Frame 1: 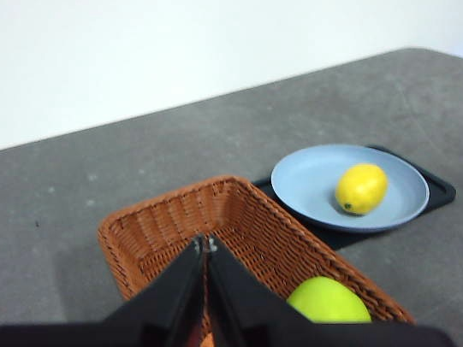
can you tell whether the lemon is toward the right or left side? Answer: right
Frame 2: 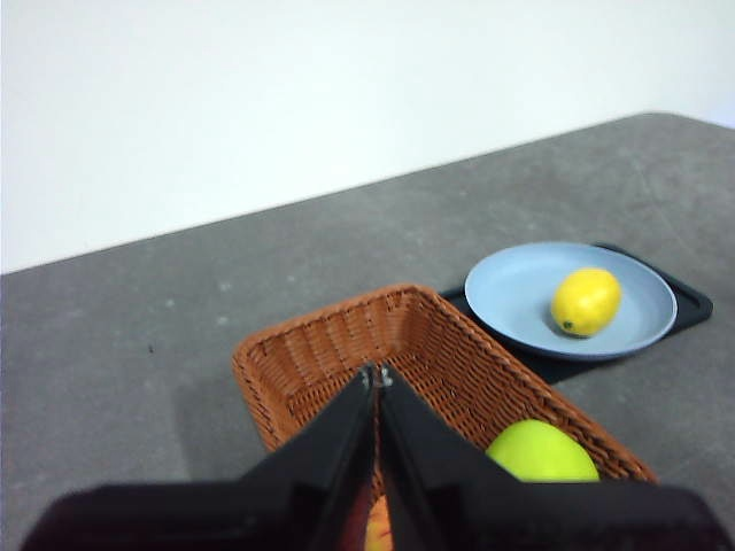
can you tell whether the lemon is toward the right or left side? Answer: right
